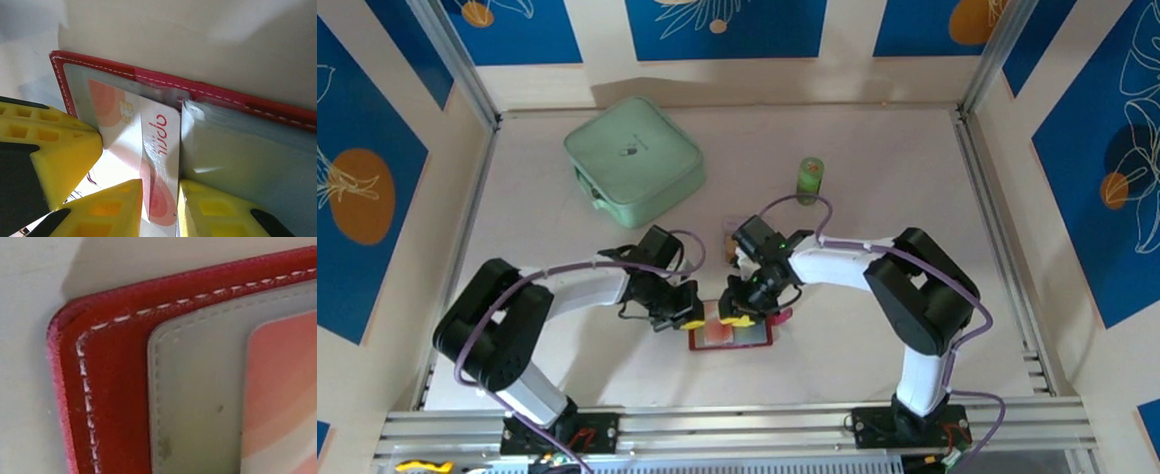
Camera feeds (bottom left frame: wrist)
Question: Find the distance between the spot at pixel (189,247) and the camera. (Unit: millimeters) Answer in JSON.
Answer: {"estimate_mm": 65}

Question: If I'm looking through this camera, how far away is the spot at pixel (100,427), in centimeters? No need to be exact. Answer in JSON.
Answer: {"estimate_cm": 7}

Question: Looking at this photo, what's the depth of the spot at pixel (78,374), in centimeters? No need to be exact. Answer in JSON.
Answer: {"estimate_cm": 6}

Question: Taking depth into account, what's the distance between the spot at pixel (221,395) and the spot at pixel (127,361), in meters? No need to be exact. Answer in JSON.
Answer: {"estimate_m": 0.02}

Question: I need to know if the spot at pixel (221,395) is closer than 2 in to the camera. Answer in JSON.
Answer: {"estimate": false}

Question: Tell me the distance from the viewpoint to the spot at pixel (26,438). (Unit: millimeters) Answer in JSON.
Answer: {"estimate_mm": 70}

